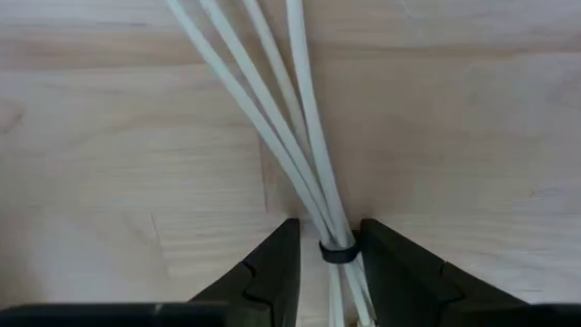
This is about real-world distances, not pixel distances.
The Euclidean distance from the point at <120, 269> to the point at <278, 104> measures 3.4 inches.
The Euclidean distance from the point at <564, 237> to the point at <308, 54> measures 3.5 inches.
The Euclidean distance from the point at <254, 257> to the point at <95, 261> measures 3.0 inches.
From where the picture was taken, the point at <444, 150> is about 3.5 inches away.
